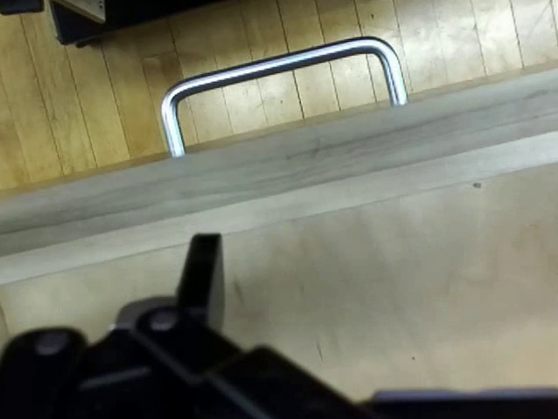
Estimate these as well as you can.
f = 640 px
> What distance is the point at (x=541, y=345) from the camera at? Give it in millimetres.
323 mm.
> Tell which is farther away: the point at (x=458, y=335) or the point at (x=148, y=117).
The point at (x=148, y=117).
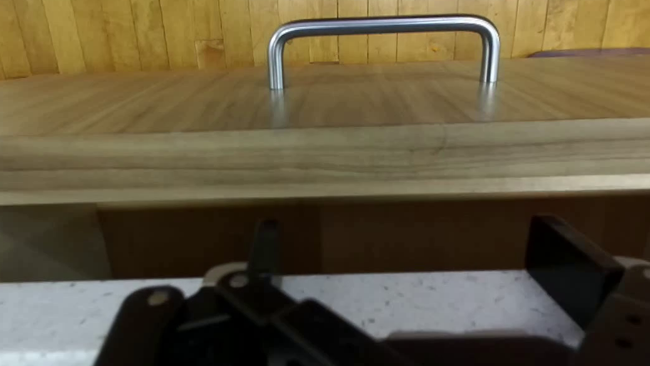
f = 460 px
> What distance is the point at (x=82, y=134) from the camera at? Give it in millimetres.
151 mm.
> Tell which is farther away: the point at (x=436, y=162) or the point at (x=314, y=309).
The point at (x=436, y=162).
